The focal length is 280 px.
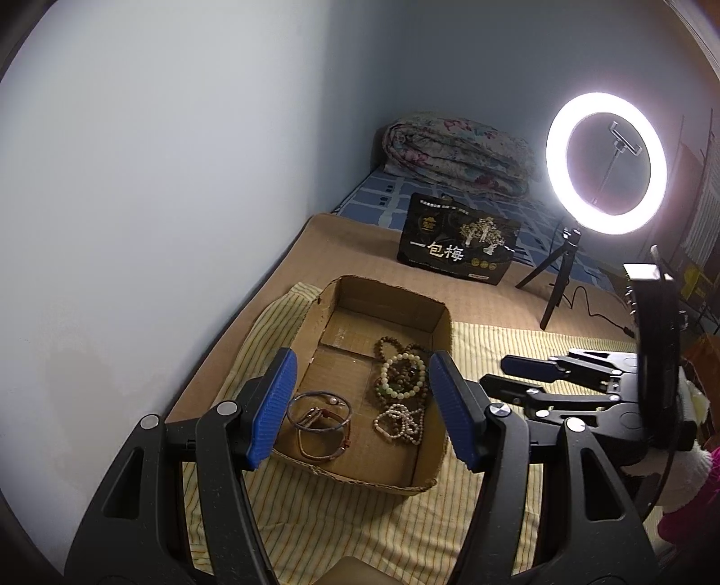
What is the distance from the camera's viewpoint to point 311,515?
19.5 cm

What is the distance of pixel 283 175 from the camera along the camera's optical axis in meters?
0.452

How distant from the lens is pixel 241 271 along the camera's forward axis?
40.6 cm

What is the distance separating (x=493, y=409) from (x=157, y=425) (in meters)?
0.105

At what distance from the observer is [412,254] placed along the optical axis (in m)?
0.544

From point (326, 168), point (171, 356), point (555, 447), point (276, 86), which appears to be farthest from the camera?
point (326, 168)

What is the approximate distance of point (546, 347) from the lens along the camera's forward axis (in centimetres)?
41.0

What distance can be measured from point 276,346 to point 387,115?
1.239 metres

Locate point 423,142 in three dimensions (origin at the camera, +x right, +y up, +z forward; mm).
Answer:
(259, 592, 1030)

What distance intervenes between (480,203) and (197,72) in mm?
1092

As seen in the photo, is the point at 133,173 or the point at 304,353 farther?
the point at 304,353

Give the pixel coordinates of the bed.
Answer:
(330, 247)

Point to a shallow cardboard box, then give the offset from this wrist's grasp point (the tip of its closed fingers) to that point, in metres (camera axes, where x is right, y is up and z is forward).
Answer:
[443, 324], offset (0.112, -0.019, 0.231)

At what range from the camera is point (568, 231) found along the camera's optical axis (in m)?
0.414

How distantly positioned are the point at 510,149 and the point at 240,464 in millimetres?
1264

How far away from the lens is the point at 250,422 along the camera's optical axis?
71 mm

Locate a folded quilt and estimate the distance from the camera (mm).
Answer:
[450, 152], 1038 mm

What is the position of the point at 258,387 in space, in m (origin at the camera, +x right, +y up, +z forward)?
(-0.036, -0.036, 0.089)

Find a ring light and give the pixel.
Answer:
(605, 164)

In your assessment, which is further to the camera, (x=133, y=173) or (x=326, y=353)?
(x=326, y=353)

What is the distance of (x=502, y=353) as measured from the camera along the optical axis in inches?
15.46

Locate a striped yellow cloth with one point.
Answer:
[351, 530]

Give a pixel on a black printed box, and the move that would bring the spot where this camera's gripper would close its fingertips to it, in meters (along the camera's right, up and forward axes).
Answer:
[455,243], offset (0.185, 0.116, 0.389)
